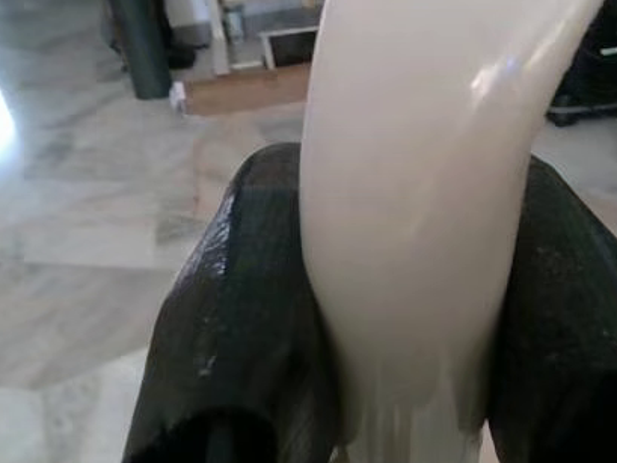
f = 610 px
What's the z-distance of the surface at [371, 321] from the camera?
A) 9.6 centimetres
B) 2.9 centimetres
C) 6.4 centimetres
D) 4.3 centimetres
C
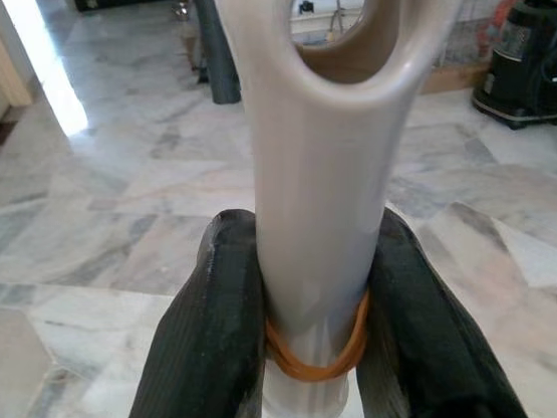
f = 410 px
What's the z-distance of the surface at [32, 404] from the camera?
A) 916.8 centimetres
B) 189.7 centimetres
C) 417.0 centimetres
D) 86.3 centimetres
D
